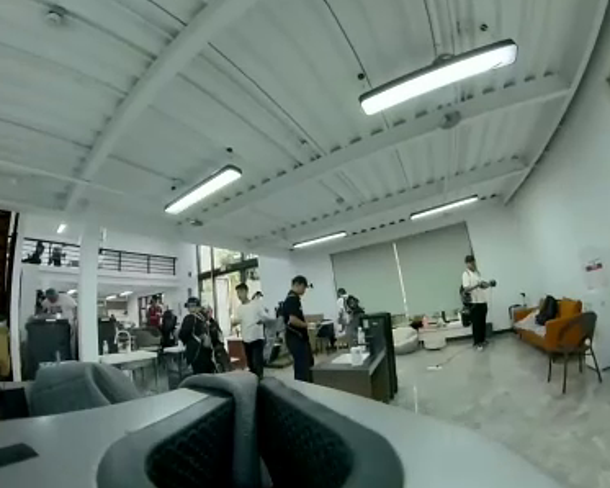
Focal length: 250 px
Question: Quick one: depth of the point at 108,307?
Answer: 4.15 meters

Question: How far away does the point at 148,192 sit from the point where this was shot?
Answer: 2.87 meters

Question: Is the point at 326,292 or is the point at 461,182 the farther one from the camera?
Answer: the point at 326,292

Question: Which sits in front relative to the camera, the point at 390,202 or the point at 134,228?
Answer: the point at 134,228

